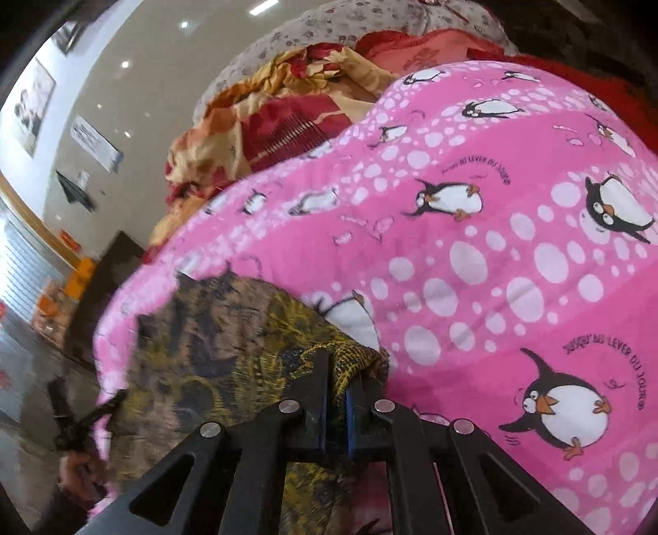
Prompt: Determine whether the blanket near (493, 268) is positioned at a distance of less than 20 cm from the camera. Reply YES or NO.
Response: YES.

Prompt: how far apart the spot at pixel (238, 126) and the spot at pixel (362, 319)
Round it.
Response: 64 cm.

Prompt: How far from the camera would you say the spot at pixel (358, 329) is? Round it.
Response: 15 cm.

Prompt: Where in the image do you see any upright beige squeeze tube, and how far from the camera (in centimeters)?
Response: I can't spot any upright beige squeeze tube.

